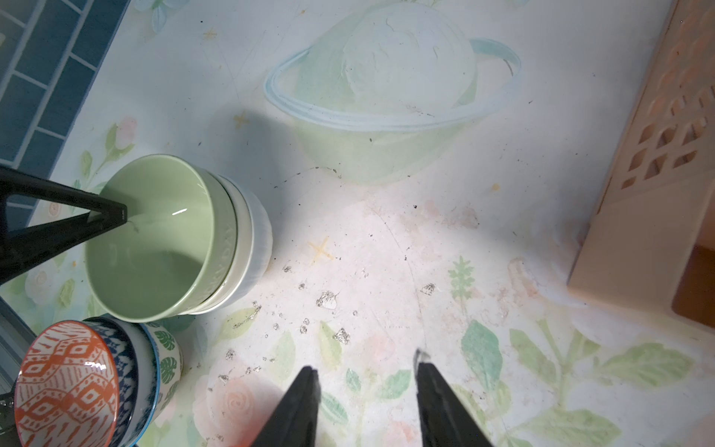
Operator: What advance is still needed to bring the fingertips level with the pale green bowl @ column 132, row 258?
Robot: Around 4.6 inches
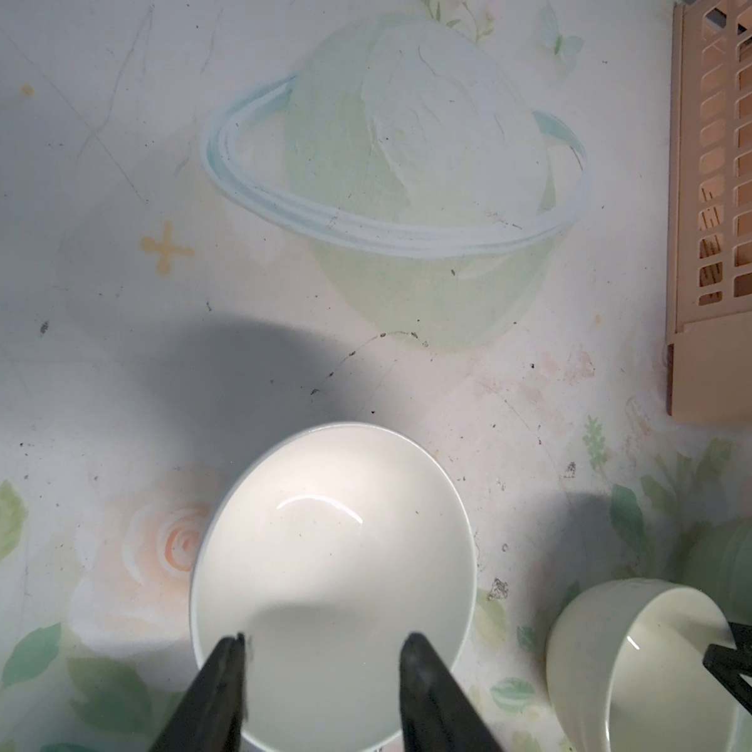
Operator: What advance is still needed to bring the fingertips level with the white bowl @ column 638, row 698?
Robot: Around 4.0 inches
